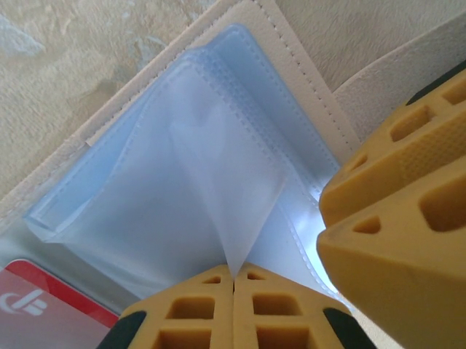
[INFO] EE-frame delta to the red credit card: 2 inches to the left, 1 inch up, 1 inch back
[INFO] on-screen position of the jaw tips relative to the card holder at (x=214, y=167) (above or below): below
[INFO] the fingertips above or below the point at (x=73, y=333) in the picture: above
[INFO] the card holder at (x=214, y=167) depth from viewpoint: 3 inches
